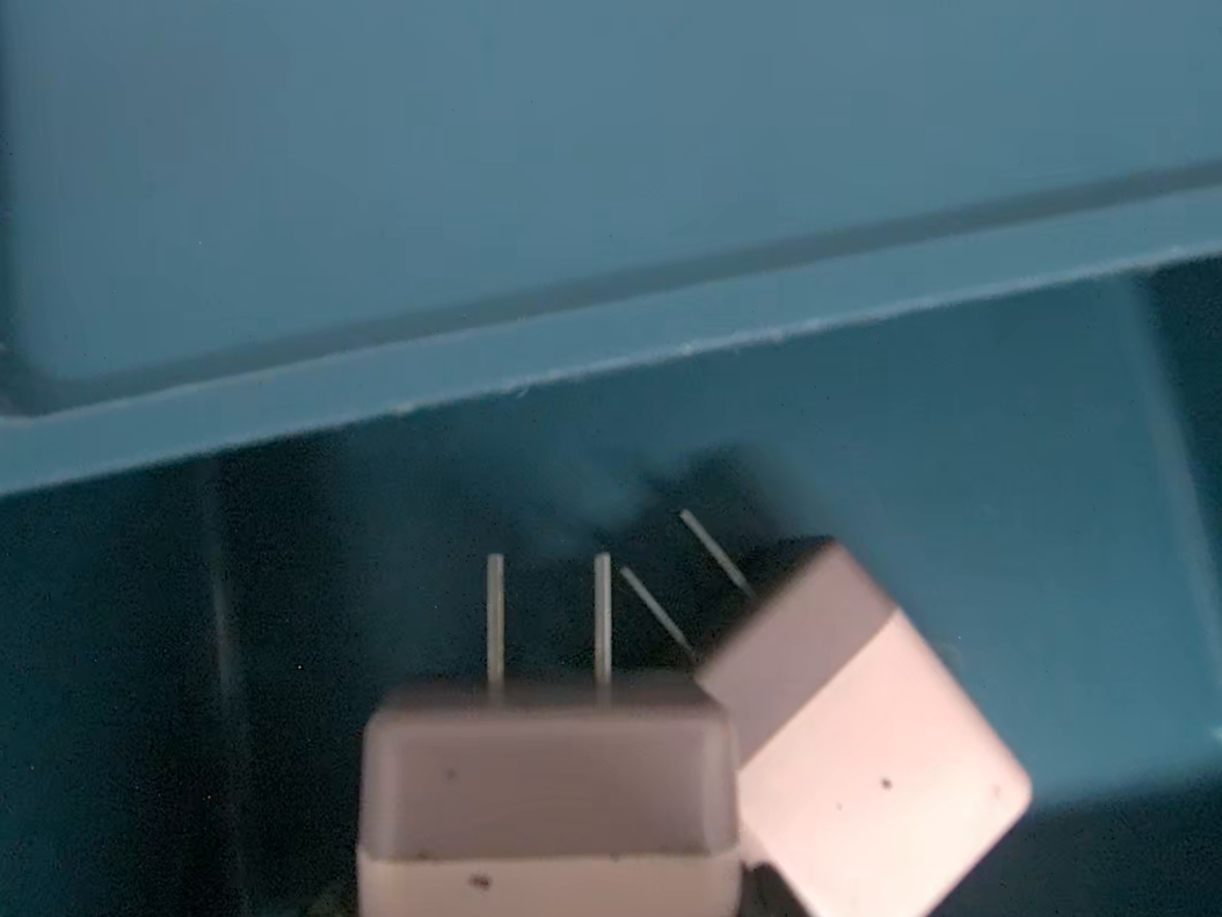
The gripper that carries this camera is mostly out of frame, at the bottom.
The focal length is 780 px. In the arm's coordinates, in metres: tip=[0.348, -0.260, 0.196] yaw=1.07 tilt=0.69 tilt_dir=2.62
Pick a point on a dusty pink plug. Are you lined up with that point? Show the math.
Dusty pink plug: at (551, 889)
Going straight down, the gripper lands at: (546, 899)
Offset right in the picture ≈ 0.000 m
Offset up in the picture ≈ 0.007 m
Picture right, in the arm's axes = (cos(yaw), sin(yaw)) = (cos(1.07), sin(1.07)) = (0.480, 0.877)
Picture up, in the arm's axes = (-sin(yaw), cos(yaw)) = (-0.877, 0.480)
Move = offset right × picture right + offset up × picture up = 0.000 × (0.480, 0.877) + 0.007 × (-0.877, 0.480) = (-0.006, 0.003) m
Goal = tip + move = (0.348, -0.260) + (-0.006, 0.003) = (0.342, -0.257) m
Length of the move = √((-0.006)² + 0.003²) = 0.007 m
Lined up (within 0.02 m)? 0.007 < 0.02, so yes
